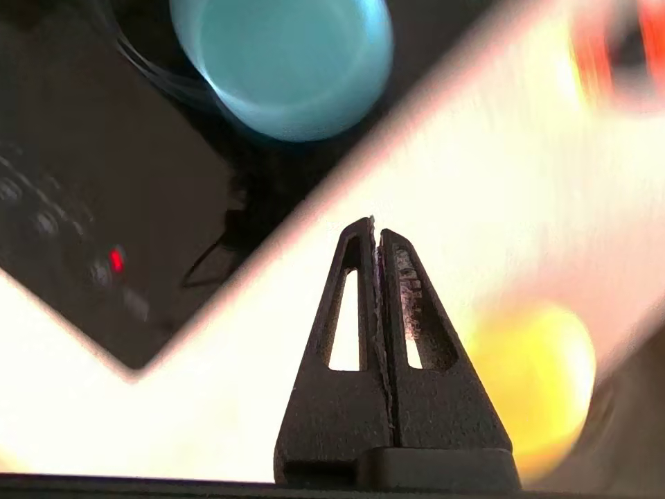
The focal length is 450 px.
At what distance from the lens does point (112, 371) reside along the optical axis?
1.045ft

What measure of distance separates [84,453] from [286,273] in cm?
19.8

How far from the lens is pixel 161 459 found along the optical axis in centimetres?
33.3

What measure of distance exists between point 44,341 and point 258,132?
0.683 feet

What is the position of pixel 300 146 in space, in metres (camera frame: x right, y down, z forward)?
(-0.023, -0.074, 0.327)

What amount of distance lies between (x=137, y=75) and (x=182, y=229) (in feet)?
0.35

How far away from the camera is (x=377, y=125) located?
335 millimetres

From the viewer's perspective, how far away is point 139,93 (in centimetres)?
30.2

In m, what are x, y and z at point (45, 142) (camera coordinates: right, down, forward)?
(-0.189, -0.070, 0.293)

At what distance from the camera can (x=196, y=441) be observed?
1.106ft

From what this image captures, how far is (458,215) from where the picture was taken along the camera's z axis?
1.164 feet

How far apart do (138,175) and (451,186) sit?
0.752 feet

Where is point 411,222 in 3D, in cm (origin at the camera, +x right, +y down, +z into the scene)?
(6.1, -2.1, 35.0)

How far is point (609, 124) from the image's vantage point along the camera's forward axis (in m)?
0.36

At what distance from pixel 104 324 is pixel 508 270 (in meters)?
0.31

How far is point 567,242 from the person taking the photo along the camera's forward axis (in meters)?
0.37

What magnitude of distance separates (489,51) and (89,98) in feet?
0.95

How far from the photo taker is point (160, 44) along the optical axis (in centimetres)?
30.2
